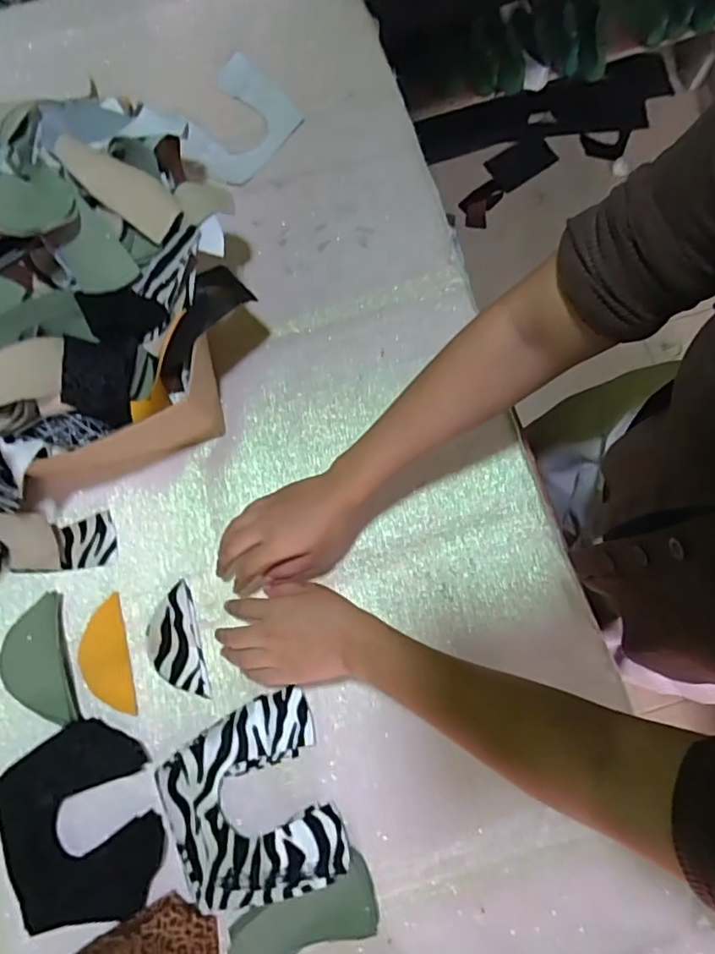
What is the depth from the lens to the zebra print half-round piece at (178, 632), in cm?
55.6
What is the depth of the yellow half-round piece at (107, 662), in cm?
55.9
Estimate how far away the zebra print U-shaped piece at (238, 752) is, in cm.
51.6
